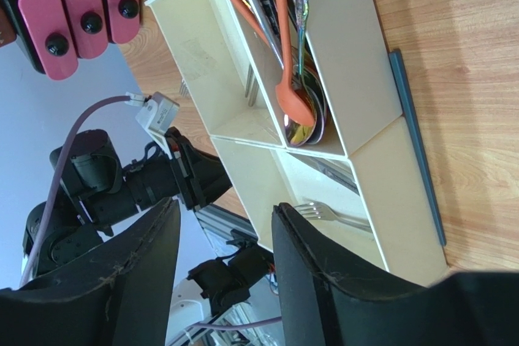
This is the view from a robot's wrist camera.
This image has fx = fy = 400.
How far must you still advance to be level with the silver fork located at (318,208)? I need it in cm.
Looks like 18.5 cm.

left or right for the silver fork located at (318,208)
My answer: right.

